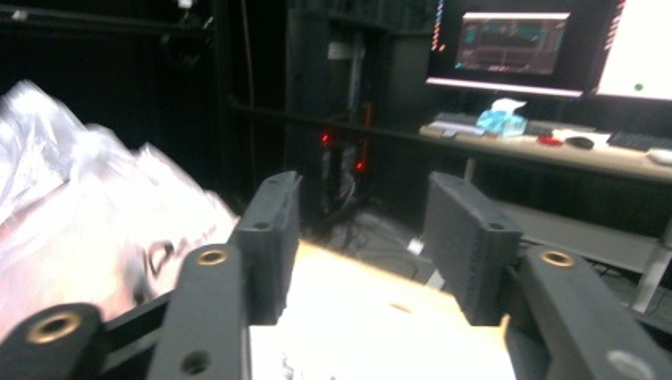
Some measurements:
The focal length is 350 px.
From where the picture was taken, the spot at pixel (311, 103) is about 1.66 m away.
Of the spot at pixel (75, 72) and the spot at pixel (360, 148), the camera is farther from the spot at pixel (360, 148).
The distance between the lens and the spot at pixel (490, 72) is 1.38 m.
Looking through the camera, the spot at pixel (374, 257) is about 1.74 m away.
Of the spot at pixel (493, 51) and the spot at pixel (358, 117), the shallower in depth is the spot at pixel (493, 51).
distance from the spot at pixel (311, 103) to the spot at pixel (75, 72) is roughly 0.91 m
